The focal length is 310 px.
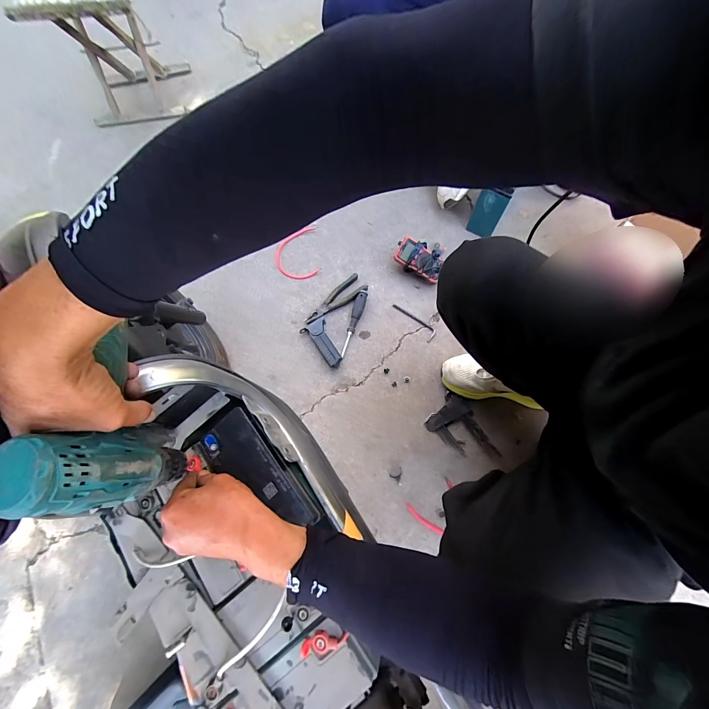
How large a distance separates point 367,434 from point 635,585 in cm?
47.8

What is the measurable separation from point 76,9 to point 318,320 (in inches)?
36.57

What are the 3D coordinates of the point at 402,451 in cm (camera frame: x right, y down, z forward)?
(10.9, 22.1, 69.7)

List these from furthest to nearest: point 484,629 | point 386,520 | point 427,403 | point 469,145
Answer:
point 427,403 → point 386,520 → point 484,629 → point 469,145

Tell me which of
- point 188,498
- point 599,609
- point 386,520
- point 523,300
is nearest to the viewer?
point 599,609

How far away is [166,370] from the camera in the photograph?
336mm

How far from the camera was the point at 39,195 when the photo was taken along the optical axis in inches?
37.00

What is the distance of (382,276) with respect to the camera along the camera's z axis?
86.3 centimetres

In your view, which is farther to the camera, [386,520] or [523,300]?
[386,520]

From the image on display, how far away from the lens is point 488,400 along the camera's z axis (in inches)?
28.39

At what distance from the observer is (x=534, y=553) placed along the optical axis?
0.326 m

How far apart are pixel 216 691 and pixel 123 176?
488 millimetres

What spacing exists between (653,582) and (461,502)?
209 mm

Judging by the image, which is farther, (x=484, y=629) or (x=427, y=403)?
(x=427, y=403)

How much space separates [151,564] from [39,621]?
1.841ft

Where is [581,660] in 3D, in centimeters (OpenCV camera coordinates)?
(13.6, 18.4, 18.4)

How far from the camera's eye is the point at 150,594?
360 millimetres

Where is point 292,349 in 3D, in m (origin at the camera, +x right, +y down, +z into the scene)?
(-0.163, -0.014, 0.797)

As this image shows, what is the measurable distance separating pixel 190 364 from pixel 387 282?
23.81 inches

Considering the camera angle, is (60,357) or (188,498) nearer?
(60,357)

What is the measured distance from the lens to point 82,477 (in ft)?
0.691

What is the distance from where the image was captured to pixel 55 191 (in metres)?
0.967

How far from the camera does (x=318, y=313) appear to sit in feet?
2.676
